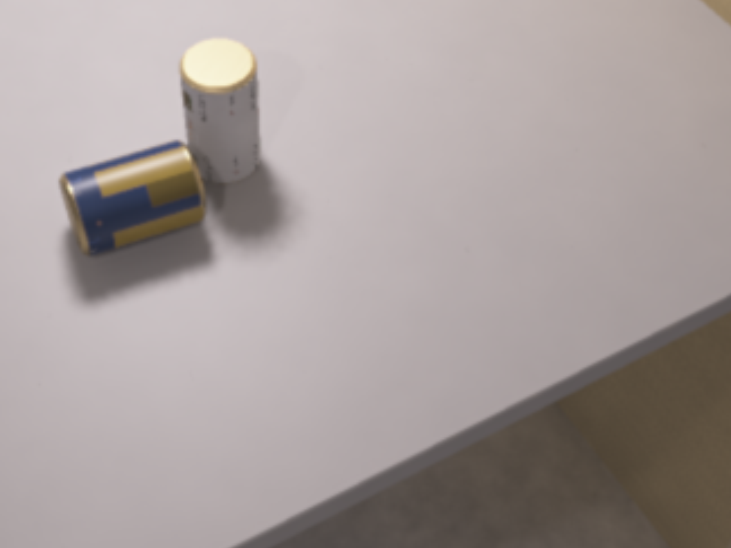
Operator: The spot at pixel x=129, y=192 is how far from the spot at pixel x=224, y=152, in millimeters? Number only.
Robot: 102
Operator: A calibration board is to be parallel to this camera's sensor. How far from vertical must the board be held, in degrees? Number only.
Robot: 53
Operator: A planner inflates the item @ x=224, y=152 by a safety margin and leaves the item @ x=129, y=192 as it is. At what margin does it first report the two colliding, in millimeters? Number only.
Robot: 11
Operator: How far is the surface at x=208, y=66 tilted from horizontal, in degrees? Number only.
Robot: 0
